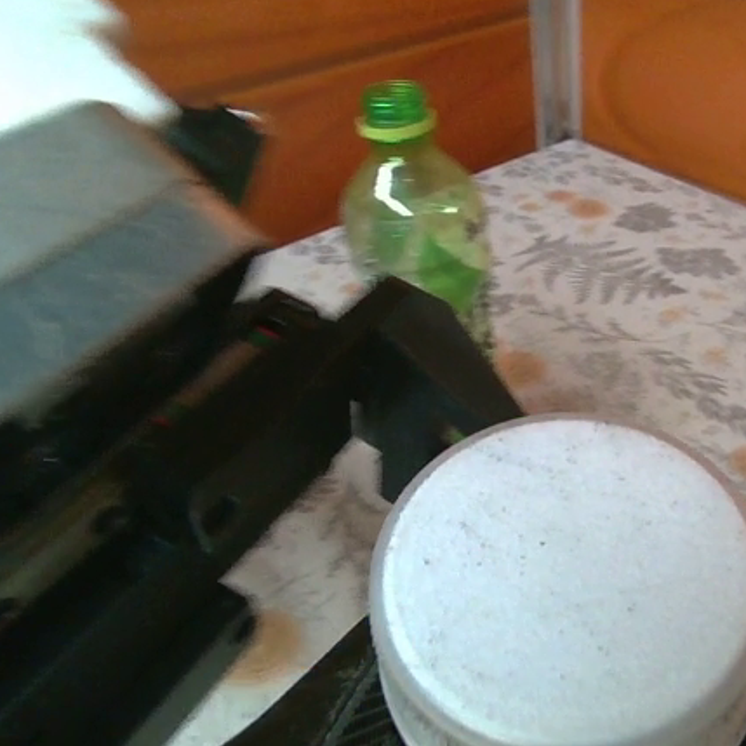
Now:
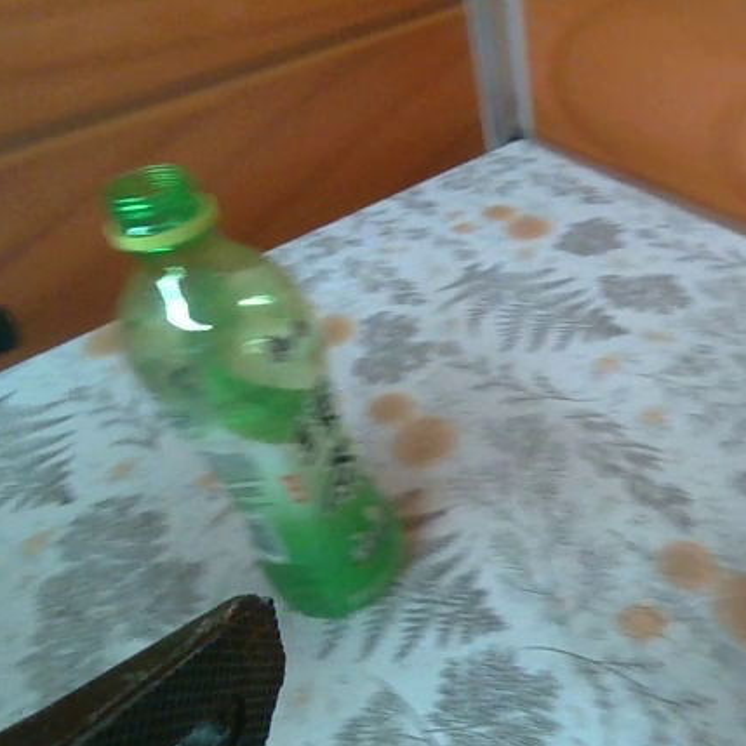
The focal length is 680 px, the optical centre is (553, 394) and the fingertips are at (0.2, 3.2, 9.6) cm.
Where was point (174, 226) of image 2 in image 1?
[404, 125]
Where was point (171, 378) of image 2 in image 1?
[390, 244]
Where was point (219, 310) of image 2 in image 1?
[430, 193]
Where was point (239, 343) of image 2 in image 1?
[446, 218]
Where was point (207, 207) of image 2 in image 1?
[429, 117]
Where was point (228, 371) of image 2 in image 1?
[436, 240]
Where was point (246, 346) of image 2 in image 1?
[450, 222]
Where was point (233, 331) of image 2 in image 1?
[440, 210]
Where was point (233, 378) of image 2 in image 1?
[439, 247]
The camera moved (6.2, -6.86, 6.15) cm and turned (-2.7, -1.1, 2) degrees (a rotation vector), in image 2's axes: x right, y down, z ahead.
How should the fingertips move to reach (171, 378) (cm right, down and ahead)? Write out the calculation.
Match in image 1: (390, 244)
Lens distortion: small
With the camera's turn undone = (390, 244) rotated by (2.7, 1.1, -2) degrees = (396, 216)
Parallax in x = 396 - 171 = 225 px
Pixels from centre = 396 - 553 = -157 px
Depth = (focal length · move right - pixels from centre · move ahead) / parallax = (680 · 6.2 - (-157) · 6.15) / 225 = (4216 - (-965.55)) / 225 = 5181.55 / 225 = 23.0 cm
Right of the camera = (x - centre x) · depth / focal length = (171 - 553) · 23.0 / 680 = -12.9 cm
Down from the camera = (y - centre y) · depth / focal length = (378 - 394) · 23.0 / 680 = -0.5 cm
Offset = (right, down, depth) - fingertips = (-12.9, -0.5, 23.0) - (0.2, 3.2, 9.6) = (-13.1, -3.7, 13.4) cm
Is that point where the fingertips would close? no
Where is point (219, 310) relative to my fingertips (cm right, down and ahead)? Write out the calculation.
Match in image 1: (430, 193)
Lens distortion: small
With the camera's turn undone = (430, 193) rotated by (2.7, 1.1, -2) degrees = (434, 163)
Parallax in x = 434 - 219 = 215 px
Pixels from centre = 434 - 553 = -119 px
Depth = (focal length · move right - pixels from centre · move ahead) / parallax = (680 · 6.2 - (-119) · 6.15) / 215 = (4216 - (-731.85)) / 215 = 4947.85 / 215 = 23.0 cm
Right of the camera = (x - centre x) · depth / focal length = (219 - 553) · 23.0 / 680 = -11.3 cm
Down from the camera = (y - centre y) · depth / focal length = (310 - 394) · 23.0 / 680 = -2.8 cm
Offset = (right, down, depth) - fingertips = (-11.3, -2.8, 23.0) - (0.2, 3.2, 9.6) = (-11.5, -6.0, 13.4) cm
Is that point where the fingertips would close? no
